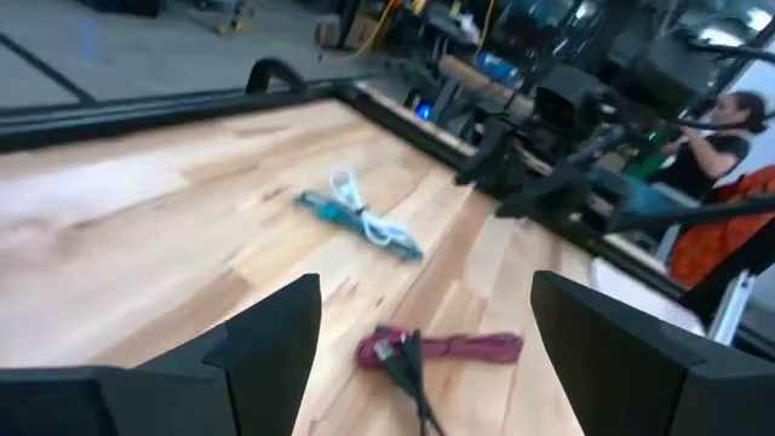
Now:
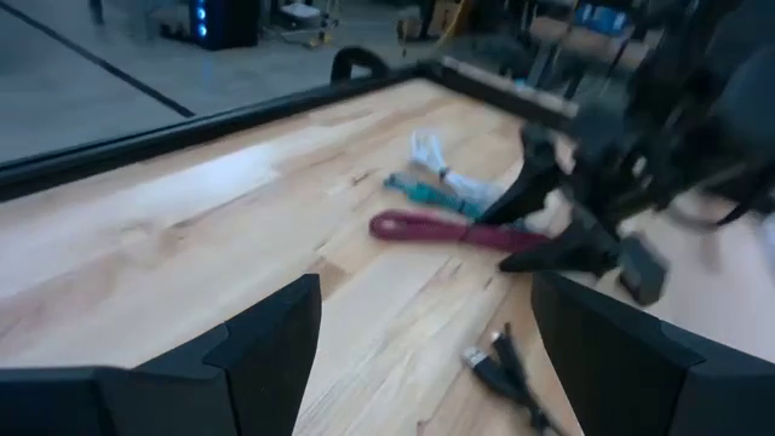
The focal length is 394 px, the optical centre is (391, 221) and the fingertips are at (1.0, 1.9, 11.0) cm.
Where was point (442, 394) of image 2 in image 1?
[335, 394]
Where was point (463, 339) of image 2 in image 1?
[356, 348]
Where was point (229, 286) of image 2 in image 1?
[134, 293]
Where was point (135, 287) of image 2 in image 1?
[28, 289]
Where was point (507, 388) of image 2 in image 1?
[407, 382]
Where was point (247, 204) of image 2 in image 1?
[154, 209]
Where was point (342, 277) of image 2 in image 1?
[247, 290]
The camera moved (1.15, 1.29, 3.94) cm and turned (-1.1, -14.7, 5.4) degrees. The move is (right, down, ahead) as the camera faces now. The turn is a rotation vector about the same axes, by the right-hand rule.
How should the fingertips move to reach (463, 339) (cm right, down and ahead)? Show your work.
Match in image 1: (356, 348)
Lens distortion: small
Without the rotation = (356, 348) rotated by (1.1, 14.7, -5.4) degrees = (470, 339)
Disparity in x = 470 − 463 = 7 px, too small to triangulate
Depth ≈ 26.6 cm
Right of the camera = (x − centre x) × depth / focal length = (463 − 391) × 26.6 / 394 = 4.9 cm
Down from the camera = (y − centre y) × depth / focal length = (339 − 221) × 26.6 / 394 = 8.0 cm
From the fingertips = (right, down, depth) − fingertips = (4.9, 8.0, 26.6) − (1.0, 1.9, 11.0) = (3.9, 6.1, 15.6) cm
If I closed now, would that point be between the fingertips? no
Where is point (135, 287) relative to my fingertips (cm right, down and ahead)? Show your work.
Match in image 1: (28, 289)
Lens distortion: small
Without the rotation = (28, 289) rotated by (1.1, 14.7, -5.4) degrees = (188, 294)
Disparity in x = 188 − 135 = 53 px
Pixels from centre = 188 − 391 = -203 px
Depth = (focal length × move right − pixels from centre × move ahead) / disparity = (394 × 1.15 − (-203) × 3.94) / 53 = (453.1 − (-799.82)) / 53 = 1252.92 / 53 = 23.6 cm
Right of the camera ≈ -15.6 cm
Down from the camera ≈ 4.0 cm
From the fingertips = (right, down, depth) − fingertips = (-15.6, 4.0, 23.6) − (1.0, 1.9, 11.0) = (-16.6, 2.1, 12.6) cm
If I closed now, would that point be between the fingertips? no
